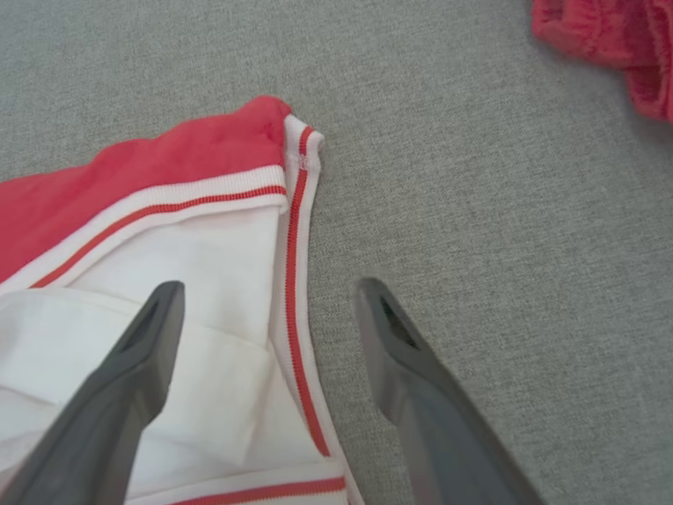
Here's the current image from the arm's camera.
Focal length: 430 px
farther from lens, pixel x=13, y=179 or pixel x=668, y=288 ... pixel x=13, y=179
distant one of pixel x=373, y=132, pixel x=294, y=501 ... pixel x=373, y=132
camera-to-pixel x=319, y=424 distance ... 140 millimeters
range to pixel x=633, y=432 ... 138 millimeters
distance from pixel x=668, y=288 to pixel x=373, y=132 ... 116 millimeters
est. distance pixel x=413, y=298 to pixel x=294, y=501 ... 77 millimeters
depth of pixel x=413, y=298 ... 155 millimeters
